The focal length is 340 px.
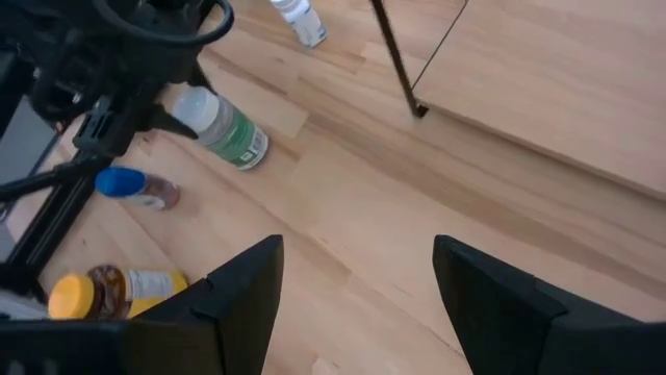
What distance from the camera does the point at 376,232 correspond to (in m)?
0.366

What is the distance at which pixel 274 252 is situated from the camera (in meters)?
0.091

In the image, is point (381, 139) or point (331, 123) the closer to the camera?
point (381, 139)

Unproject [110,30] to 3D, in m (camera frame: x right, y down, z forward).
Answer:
(-0.162, -0.117, 0.247)

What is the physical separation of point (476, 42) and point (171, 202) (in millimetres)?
439

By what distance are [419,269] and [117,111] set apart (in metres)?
0.312

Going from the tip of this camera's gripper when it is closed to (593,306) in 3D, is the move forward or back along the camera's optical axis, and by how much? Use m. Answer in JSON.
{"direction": "back", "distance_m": 0.047}

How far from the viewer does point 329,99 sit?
43.9 cm

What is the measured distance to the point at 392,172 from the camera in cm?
37.8

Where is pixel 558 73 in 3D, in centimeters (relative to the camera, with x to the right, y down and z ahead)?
(20.0, -10.1, 29.3)

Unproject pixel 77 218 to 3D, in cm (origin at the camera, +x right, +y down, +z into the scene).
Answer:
(-44.0, 5.1, 58.4)

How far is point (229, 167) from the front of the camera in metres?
0.476

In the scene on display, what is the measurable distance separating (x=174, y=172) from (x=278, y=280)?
481 millimetres

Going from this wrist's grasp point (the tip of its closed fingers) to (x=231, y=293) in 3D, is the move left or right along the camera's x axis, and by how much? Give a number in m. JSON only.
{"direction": "left", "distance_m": 0.030}

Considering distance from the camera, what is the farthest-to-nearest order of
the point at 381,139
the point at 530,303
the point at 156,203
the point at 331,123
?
the point at 156,203, the point at 331,123, the point at 381,139, the point at 530,303

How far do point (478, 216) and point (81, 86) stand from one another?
374mm

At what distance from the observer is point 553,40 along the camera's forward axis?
30.2 centimetres

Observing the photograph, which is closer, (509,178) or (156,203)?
(509,178)

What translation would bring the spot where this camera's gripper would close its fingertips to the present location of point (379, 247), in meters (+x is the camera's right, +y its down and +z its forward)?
(0.042, 0.043, 0.251)

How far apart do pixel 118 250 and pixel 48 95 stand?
31.9cm

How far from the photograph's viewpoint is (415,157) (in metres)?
0.371

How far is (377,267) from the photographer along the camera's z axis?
13.99 inches

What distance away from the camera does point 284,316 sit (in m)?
0.382

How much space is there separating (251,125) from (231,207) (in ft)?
0.377

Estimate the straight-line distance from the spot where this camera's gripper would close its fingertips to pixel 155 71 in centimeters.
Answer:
25.5

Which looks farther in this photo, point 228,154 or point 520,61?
point 228,154

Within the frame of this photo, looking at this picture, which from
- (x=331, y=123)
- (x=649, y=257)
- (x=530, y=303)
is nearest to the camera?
(x=530, y=303)
